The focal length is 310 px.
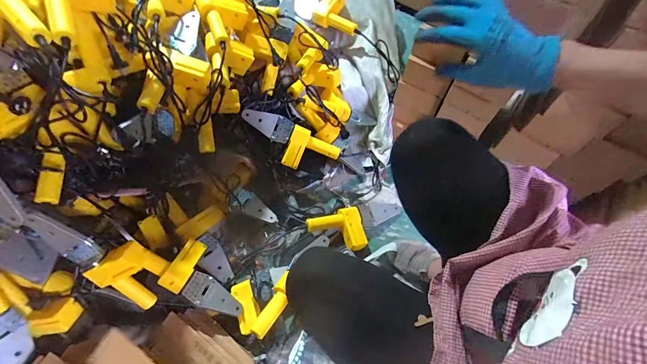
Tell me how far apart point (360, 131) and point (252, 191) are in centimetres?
38.2

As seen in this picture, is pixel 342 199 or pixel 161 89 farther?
pixel 342 199

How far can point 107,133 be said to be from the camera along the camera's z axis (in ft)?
1.959

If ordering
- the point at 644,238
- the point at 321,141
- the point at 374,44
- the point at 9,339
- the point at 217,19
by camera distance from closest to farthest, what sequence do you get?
1. the point at 644,238
2. the point at 9,339
3. the point at 217,19
4. the point at 321,141
5. the point at 374,44

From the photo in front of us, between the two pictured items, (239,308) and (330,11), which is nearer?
(239,308)

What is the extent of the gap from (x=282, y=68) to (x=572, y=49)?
0.675m

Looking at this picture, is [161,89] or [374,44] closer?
[161,89]

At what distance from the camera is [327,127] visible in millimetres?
896

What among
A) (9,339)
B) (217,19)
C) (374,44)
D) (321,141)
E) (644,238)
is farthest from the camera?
(374,44)

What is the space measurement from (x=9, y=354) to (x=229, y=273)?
0.405m

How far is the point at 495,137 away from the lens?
2.658ft

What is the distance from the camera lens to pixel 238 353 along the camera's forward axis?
2.230ft

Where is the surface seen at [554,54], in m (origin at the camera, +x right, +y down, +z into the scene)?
(0.276, -0.153, 0.373)

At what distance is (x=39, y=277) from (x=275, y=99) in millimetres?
641

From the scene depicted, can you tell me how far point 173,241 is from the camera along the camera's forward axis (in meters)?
0.757

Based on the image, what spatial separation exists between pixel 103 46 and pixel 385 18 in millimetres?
879

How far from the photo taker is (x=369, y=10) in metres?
1.041

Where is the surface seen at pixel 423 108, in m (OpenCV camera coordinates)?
(0.284, -0.209, 0.882)

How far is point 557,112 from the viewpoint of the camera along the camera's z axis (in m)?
0.694

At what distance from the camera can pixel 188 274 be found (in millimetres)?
661

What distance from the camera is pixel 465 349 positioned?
402 millimetres

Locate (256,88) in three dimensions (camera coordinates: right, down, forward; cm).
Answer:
(-19.6, -27.3, 91.0)

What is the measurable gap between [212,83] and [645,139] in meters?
0.943
